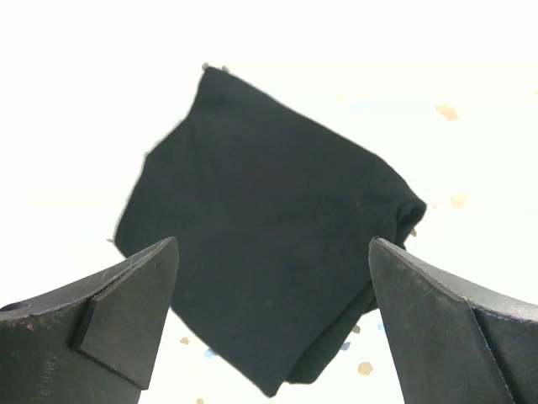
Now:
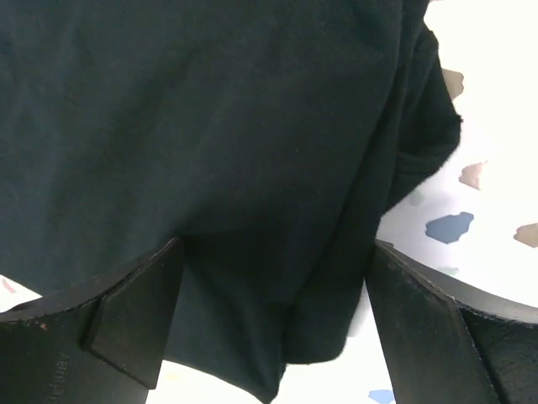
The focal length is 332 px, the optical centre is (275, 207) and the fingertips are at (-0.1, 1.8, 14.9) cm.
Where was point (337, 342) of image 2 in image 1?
[317, 371]
